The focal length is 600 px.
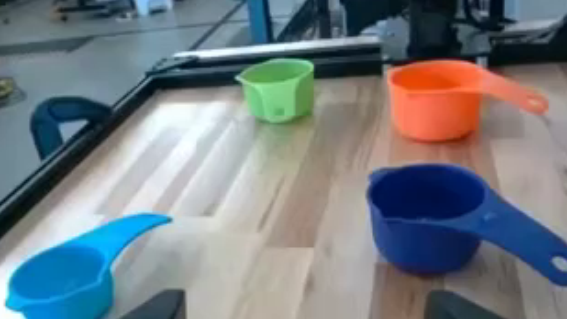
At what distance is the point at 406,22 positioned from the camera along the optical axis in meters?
0.791

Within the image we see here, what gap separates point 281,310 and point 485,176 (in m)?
0.218

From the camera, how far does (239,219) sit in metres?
0.480

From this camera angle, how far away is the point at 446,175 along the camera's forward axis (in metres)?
0.406

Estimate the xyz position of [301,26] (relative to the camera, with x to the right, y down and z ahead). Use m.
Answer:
(0.067, -0.506, 2.351)

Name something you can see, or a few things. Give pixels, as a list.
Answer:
- purple cup [450,220]

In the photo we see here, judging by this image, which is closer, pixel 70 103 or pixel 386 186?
pixel 386 186

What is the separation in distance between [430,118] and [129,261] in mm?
294

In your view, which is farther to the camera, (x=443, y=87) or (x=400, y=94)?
(x=443, y=87)

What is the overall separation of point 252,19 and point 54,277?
5.291ft

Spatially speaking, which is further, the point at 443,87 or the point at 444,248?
the point at 443,87

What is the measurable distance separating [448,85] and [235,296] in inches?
12.57

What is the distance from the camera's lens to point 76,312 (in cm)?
36.4

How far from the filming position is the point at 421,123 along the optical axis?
21.83 inches

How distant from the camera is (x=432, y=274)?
382 millimetres

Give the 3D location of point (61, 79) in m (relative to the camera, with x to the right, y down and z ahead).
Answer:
(-1.489, -0.529, 3.980)

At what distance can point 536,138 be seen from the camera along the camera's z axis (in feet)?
1.763

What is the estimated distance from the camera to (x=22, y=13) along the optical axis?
551.0 centimetres
